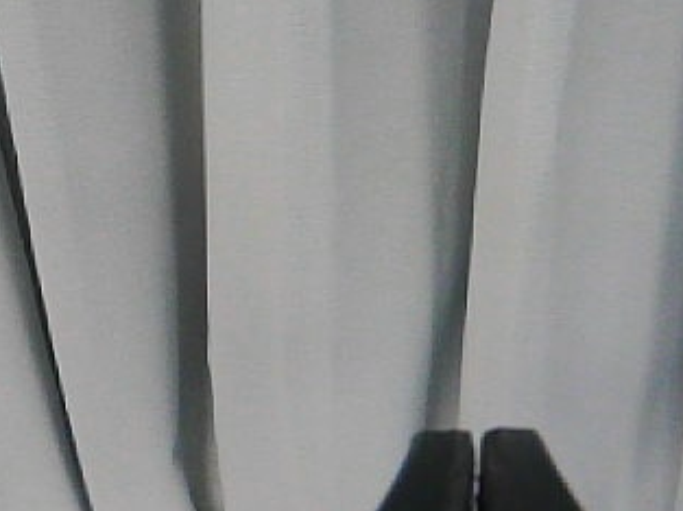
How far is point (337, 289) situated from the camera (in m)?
0.522

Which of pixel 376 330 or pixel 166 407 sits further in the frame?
pixel 166 407

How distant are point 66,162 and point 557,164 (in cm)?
22.5

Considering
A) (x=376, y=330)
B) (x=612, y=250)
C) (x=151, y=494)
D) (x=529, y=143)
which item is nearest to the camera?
(x=529, y=143)

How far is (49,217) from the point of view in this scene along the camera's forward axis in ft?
1.737

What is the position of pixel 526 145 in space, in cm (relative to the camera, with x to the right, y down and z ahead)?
(7.9, -4.7, 45.6)

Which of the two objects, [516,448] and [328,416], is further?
[328,416]

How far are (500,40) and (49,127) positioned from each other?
8.21 inches

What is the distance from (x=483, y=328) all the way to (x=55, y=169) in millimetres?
212

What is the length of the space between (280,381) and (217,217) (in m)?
0.095

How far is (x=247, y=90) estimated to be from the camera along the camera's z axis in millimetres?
482

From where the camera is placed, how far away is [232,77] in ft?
1.577

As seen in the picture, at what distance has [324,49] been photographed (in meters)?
0.464

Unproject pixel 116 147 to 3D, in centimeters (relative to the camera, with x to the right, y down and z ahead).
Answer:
(-10.3, -5.0, 51.5)

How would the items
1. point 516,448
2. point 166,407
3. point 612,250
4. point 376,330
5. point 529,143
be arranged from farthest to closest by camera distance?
point 166,407 > point 376,330 > point 612,250 > point 529,143 > point 516,448

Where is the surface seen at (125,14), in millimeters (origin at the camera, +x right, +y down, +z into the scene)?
(-94, -106, 491)

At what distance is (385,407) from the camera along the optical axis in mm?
557

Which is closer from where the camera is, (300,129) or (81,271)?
(300,129)

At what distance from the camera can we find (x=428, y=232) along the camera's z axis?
510 millimetres

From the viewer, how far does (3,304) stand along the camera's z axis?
0.583 meters

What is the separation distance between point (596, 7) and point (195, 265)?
0.240 m

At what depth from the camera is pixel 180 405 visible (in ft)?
1.936

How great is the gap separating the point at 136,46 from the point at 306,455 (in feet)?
0.750
